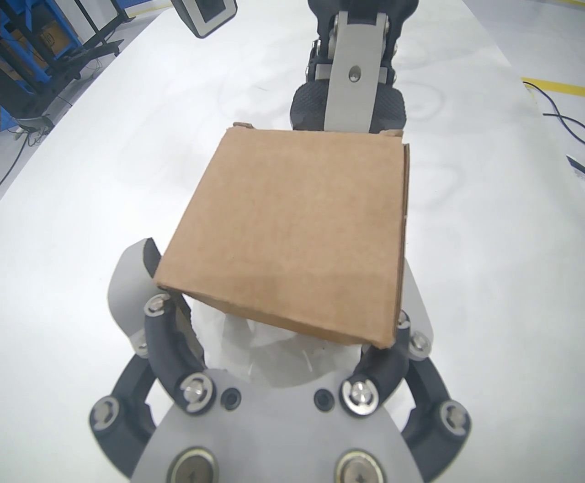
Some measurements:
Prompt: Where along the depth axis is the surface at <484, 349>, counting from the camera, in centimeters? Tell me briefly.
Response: The surface at <484, 349> appears at a camera distance of 11.9 centimeters.

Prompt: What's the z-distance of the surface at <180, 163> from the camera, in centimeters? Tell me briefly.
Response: The distance between the lens and the surface at <180, 163> is 21.5 centimeters.

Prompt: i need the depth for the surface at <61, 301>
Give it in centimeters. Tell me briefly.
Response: In camera coordinates, the surface at <61, 301> has a depth of 16.4 centimeters.

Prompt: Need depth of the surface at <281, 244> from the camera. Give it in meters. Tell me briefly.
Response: In camera coordinates, the surface at <281, 244> has a depth of 0.074 meters.

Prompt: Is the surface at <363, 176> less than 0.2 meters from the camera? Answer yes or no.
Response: yes

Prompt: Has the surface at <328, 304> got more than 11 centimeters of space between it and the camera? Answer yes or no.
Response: no

